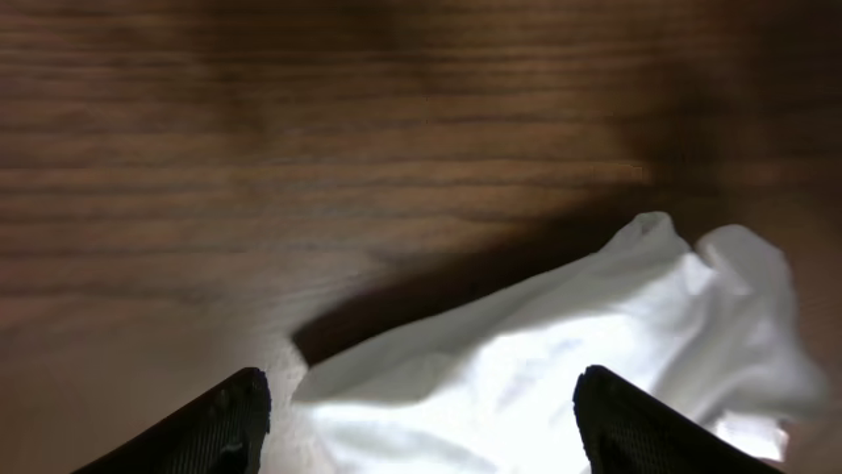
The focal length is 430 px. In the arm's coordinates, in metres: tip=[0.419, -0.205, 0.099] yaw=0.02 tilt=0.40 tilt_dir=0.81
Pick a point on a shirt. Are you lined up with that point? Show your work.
Shirt: at (565, 356)
Where the gripper would land: (356, 272)
Error right in the picture ≈ 0.079 m
Error up in the picture ≈ -0.030 m
Picture right, in the arm's axes = (cos(yaw), sin(yaw)) = (cos(0.02), sin(0.02)) = (1.000, 0.020)
Picture up, in the arm's axes = (-sin(yaw), cos(yaw)) = (-0.020, 1.000)
Move = error right × picture right + error up × picture up = 0.079 × (1.000, 0.020) + (-0.030) × (-0.020, 1.000) = (0.080, -0.028) m
Goal = tip + move = (0.419, -0.205) + (0.080, -0.028) = (0.499, -0.233) m
Length of the move = √(0.080² + (-0.028)²) = 0.085 m
Lined up (within 0.02 m)? 0.085 ≥ 0.02, so no
